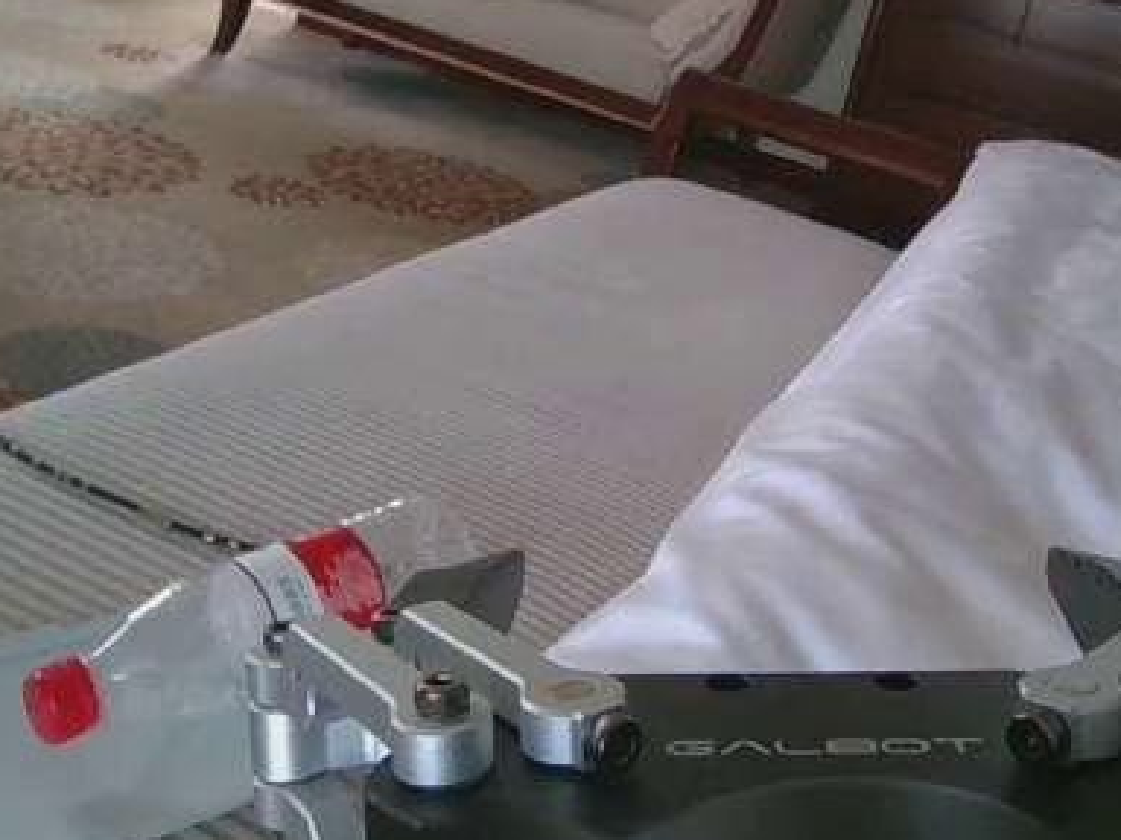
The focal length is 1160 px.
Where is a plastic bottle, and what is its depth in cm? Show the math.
Location: (173, 657)
Edge pixels: (39, 734), (440, 507)
Size in pixels = sqrt((440 - 39)^2 + (734 - 507)^2) = 461 px
True size: about 20.8 cm
Distance from the camera = focal length * true size / size in pixels = 1160 * 20.8 / 461 = 52.3 cm
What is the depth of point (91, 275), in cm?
189.1
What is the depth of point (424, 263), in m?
1.136
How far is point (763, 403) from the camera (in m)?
0.999
